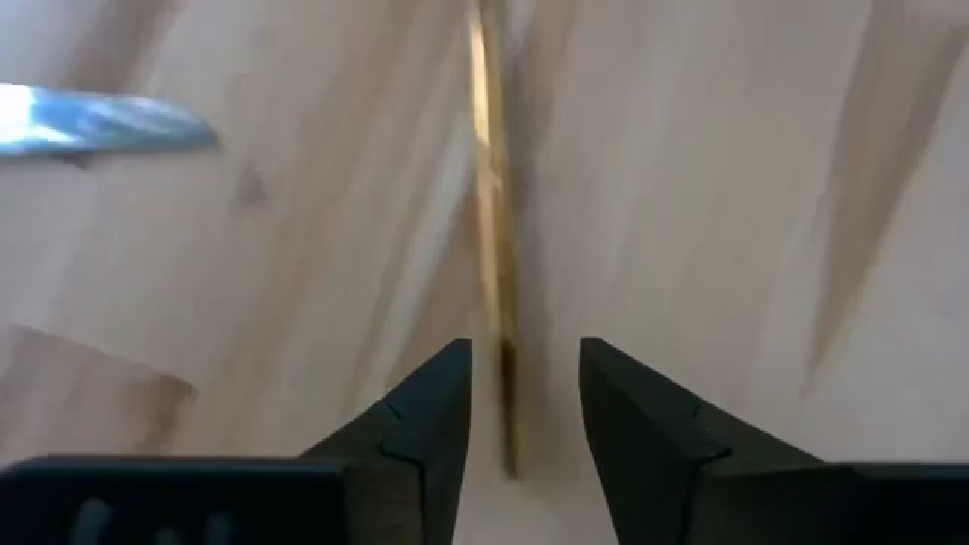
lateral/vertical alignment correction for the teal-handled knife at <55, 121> left by 11.6 cm / up by 5.1 cm
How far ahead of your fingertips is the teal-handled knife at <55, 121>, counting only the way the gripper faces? 2.8 cm
